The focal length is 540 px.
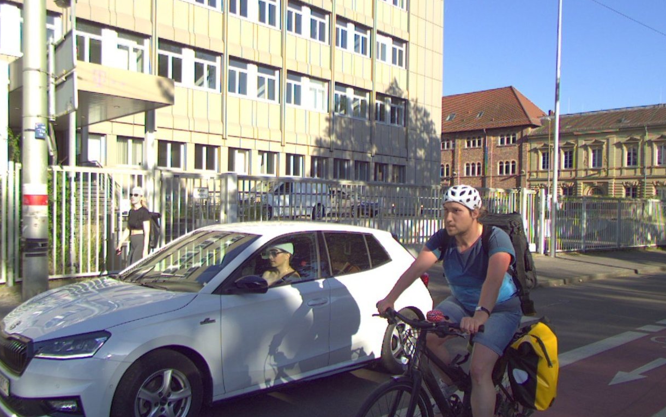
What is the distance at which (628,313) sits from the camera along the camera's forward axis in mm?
8527

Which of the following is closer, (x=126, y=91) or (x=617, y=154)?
(x=126, y=91)

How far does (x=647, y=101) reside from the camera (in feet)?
210

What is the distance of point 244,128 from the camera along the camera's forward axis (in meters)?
32.6

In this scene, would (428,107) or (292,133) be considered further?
(428,107)

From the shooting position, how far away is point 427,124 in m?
47.4

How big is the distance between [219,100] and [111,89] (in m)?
15.2

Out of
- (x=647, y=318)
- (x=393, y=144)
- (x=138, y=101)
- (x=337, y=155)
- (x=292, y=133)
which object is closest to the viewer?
(x=647, y=318)

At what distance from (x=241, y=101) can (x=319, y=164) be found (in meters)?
14.1

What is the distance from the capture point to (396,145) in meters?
44.1

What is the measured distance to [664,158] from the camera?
59004mm

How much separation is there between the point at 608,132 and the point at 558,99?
50.2 metres

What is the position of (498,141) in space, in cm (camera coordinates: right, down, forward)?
(2066, -813, 7069)

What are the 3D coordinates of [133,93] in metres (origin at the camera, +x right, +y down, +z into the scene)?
(-6.42, -3.54, 16.83)

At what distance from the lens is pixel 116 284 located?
3.94 metres

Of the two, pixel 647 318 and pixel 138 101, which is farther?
pixel 138 101

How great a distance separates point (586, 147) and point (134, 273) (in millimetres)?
66564

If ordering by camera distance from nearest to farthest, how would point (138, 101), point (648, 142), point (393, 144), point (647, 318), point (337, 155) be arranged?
point (647, 318) → point (138, 101) → point (337, 155) → point (393, 144) → point (648, 142)

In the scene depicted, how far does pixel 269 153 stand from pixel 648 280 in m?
26.1

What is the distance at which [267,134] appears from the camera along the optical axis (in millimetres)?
33935

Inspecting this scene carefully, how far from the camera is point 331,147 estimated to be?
126ft

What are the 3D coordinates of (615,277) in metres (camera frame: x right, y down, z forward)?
(6.58, 1.57, 13.39)

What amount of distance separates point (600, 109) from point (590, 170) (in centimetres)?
830
